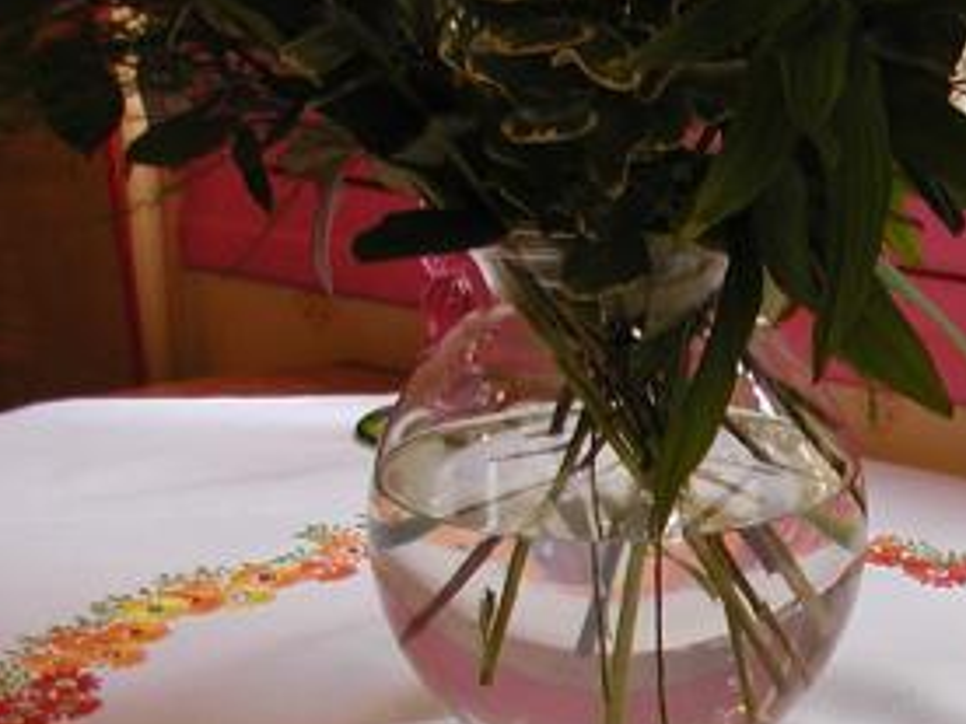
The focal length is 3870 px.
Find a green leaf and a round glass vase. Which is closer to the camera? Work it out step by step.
Green leaf: at (855, 201), depth ≈ 124.4 cm
Round glass vase: at (593, 543), depth ≈ 140.5 cm
Comparison: 124.4 < 140.5
Closer: green leaf
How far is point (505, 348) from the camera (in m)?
1.418
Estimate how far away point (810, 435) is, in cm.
145.2
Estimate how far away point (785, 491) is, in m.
1.443
